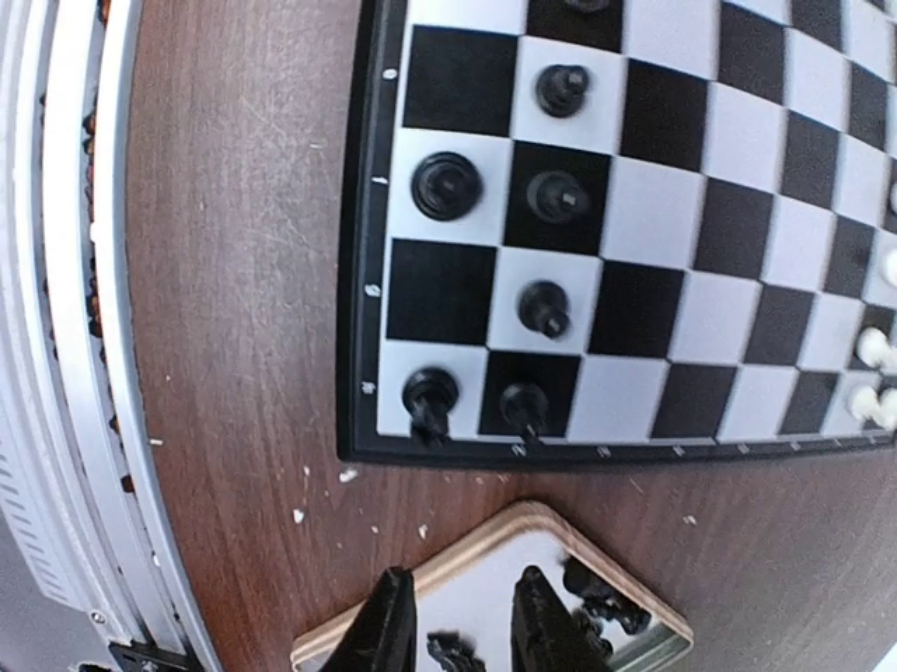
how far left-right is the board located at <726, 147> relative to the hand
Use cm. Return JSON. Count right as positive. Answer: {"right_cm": 8.5}
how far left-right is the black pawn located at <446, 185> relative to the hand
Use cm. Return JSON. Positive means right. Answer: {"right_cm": -0.4}
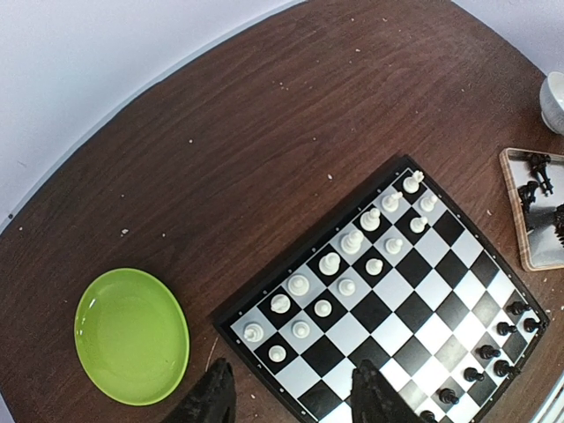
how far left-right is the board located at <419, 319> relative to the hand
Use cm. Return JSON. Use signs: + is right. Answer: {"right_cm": 12.7}
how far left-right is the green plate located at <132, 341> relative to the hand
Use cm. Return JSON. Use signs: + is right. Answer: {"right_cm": -17.6}
